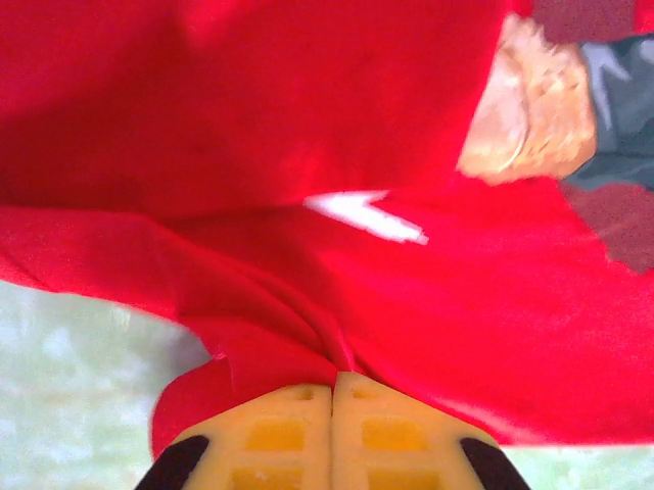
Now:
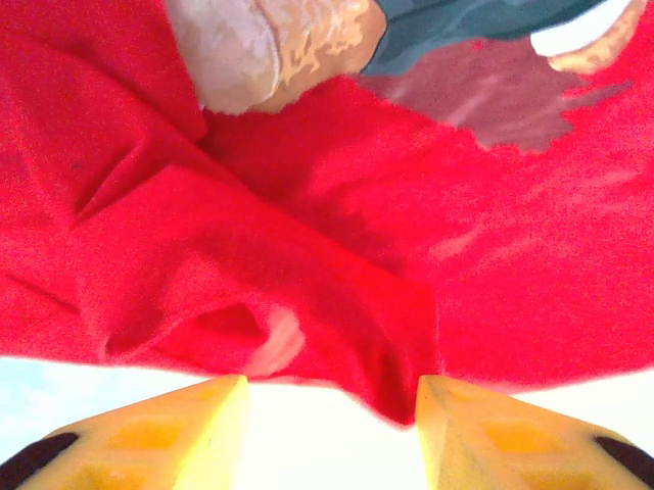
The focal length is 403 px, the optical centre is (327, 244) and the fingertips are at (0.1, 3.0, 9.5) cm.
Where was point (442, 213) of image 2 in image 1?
[561, 295]
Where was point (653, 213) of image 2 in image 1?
out of view
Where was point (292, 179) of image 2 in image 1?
[473, 232]
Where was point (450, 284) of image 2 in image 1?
[540, 347]
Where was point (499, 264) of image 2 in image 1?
[577, 343]
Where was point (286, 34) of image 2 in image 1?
[535, 133]
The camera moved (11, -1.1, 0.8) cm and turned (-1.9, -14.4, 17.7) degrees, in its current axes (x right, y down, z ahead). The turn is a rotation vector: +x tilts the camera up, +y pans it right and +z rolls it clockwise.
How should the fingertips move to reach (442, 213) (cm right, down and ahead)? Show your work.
Same point in image 1: (561, 295)
Lens distortion: small
Corrected for the turn = (561, 295) rotated by (1.9, 14.4, -17.7) degrees = (726, 184)
Disparity in x = 726 − 442 = 284 px
Pixels from centre = 726 − 327 = 399 px
Depth = (focal length × move right − pixels from centre × move ahead) ÷ disparity = (403 × 11 − 399 × 0.8) ÷ 284 = (4433 − 319.2) ÷ 284 = 4113.8 ÷ 284 = 14.5 cm
Right of the camera = (x − centre x) × depth ÷ focal length = (442 − 327) × 14.5 ÷ 403 = 4.1 cm
Down from the camera = (y − centre y) × depth ÷ focal length = (213 − 244) × 14.5 ÷ 403 = -1.1 cm
Offset = (right, down, depth) − fingertips = (4.1, -1.1, 14.5) − (0.1, 3.0, 9.5) = (4.0, -4.1, 5.0) cm
Is that point where the fingertips would close? no
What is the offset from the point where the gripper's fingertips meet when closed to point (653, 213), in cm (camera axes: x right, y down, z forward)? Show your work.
Same point in image 1: out of view, so can't triangulate
Depth by eye ≈ 14.2 cm
Right of the camera ≈ 11.7 cm
Down from the camera ≈ -1.1 cm
Offset = (right, down, depth) − fingertips = (11.7, -1.1, 14.2) − (0.1, 3.0, 9.5) = (11.6, -4.1, 4.7) cm
Is that point where the fingertips would close? no
